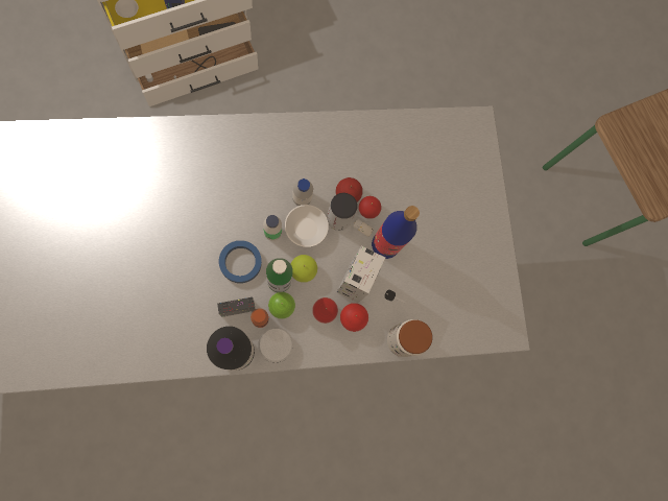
**How far is the bottle seen at (272, 228) from me, looking through this camera?
A: 1.3 m
B: 0.8 m**
A

**What's the z-distance of the spot at (651, 174) from the camera?
A: 5.1 m
B: 3.2 m
C: 2.0 m**
C

**How much more distant from the viewpoint is the spot at (260, 74) than the spot at (374, 214)?
A: 0.2 m
B: 1.0 m
C: 0.5 m**
B

**What depth would a depth sensor at the camera report for the can seen at (341, 211)?
A: 5.9 m
B: 2.8 m
C: 12.3 m
D: 1.4 m**
D

**Length of the straight line joining the box seen at (361, 275) and the can seen at (341, 211)?
A: 0.3 m
B: 0.2 m**
B

